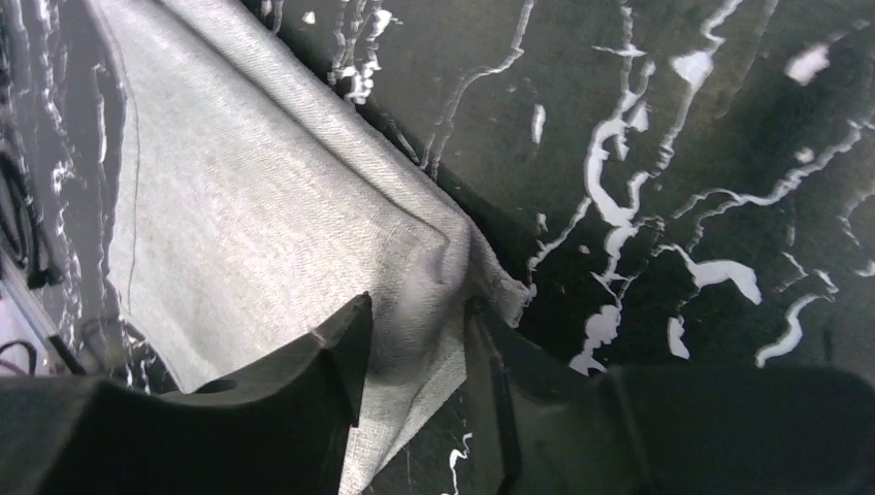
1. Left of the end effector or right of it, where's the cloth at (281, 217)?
Left
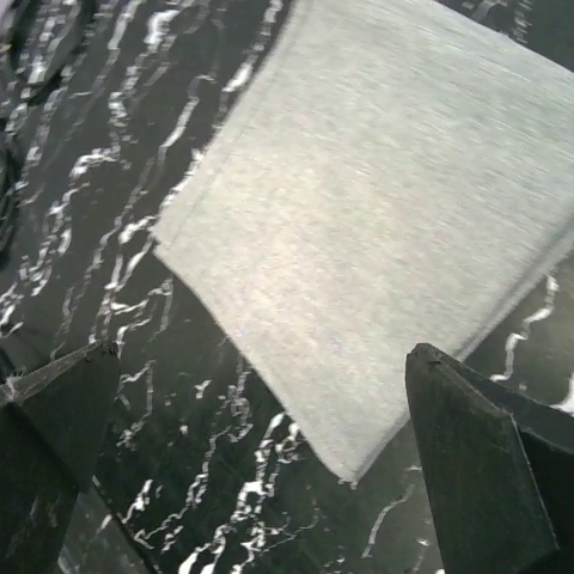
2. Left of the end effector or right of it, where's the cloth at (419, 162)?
Right
